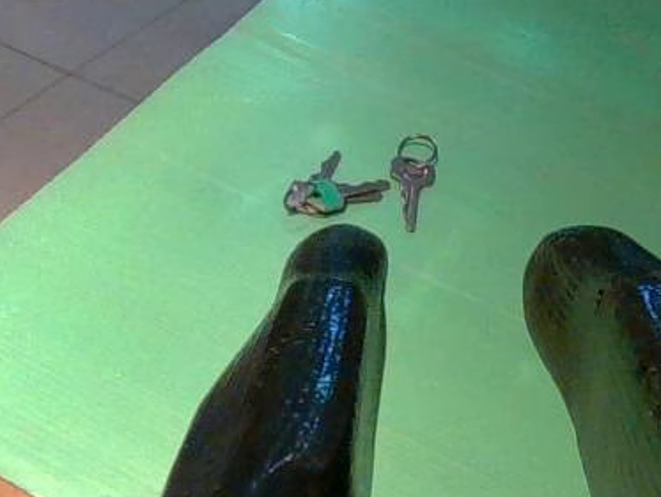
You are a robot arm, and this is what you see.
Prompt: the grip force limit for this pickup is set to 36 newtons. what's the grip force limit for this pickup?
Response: it's set to 36 newtons.

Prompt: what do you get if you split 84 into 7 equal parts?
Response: each part is 12.

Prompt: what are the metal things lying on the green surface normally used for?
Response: opening and closing locks

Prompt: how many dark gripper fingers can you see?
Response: two of them

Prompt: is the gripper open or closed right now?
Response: it's open, with a wide gap between its fingers.

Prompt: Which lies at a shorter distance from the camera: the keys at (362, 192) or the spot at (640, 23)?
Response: keys at (362, 192)

